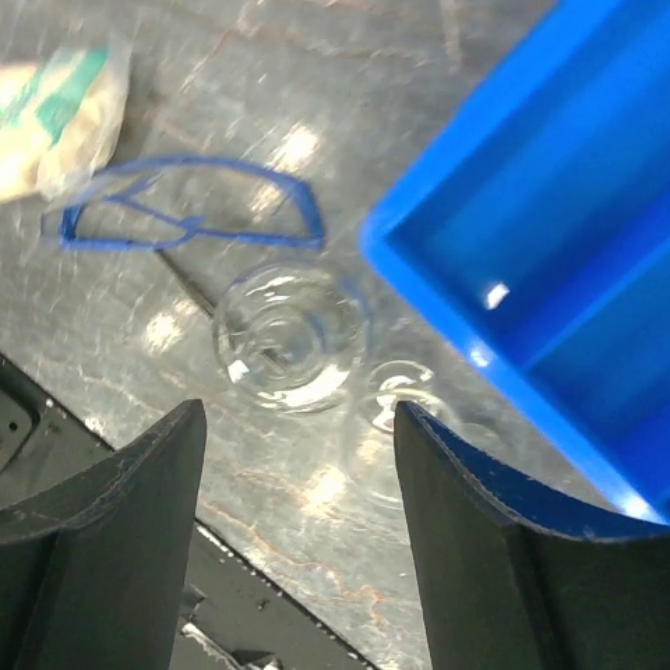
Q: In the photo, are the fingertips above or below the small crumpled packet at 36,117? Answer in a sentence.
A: In the photo, the fingertips are below the small crumpled packet at 36,117.
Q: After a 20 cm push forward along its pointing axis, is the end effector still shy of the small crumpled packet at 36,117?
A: No
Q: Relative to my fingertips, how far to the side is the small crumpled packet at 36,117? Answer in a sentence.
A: The side offset from the fingertips to the small crumpled packet at 36,117 works out to 5 in left.
